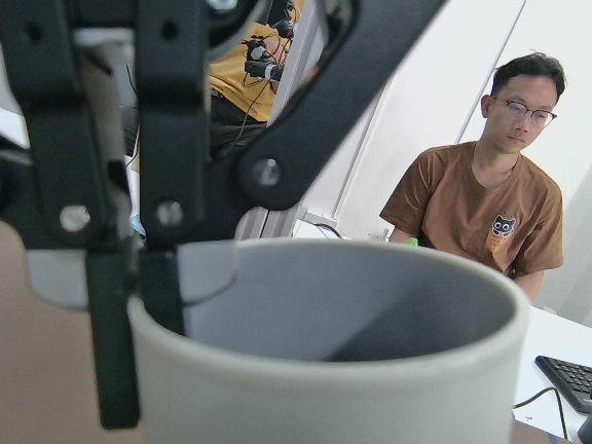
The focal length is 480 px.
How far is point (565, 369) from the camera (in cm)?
91.7
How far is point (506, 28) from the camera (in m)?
2.08
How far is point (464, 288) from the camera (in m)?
0.13
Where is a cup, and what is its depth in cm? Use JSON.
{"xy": [350, 367], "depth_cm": 7.1}
